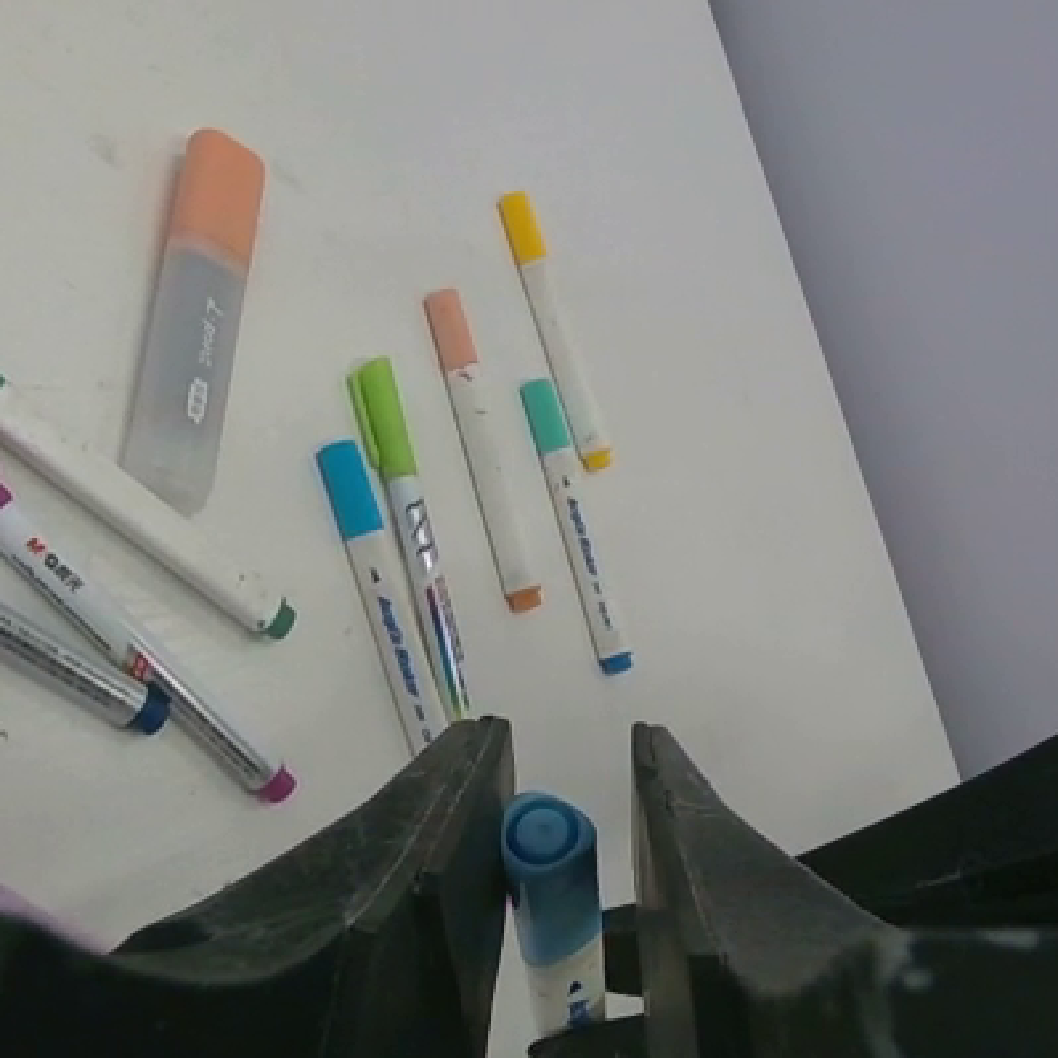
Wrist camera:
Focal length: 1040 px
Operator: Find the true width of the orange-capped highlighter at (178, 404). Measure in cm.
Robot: In reality, the orange-capped highlighter at (178, 404) is 2.2 centimetres wide.
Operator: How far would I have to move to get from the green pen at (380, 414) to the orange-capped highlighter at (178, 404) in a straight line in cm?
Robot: As the crow flies, the green pen at (380, 414) to the orange-capped highlighter at (178, 404) is 7.9 centimetres.
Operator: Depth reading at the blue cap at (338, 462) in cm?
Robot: Relative to the camera, the blue cap at (338, 462) sits at a depth of 32.2 centimetres.
